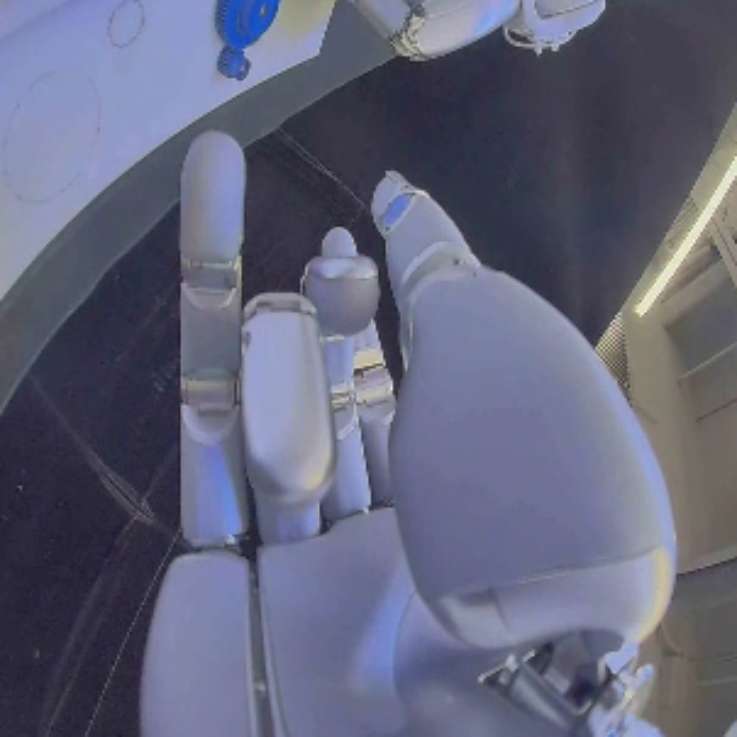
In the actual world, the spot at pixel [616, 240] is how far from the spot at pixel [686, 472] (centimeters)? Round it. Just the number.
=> 162
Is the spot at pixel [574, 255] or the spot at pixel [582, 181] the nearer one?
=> spot at pixel [582, 181]
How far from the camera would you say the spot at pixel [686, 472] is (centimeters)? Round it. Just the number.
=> 145
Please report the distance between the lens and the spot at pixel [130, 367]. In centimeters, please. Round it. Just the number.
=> 65
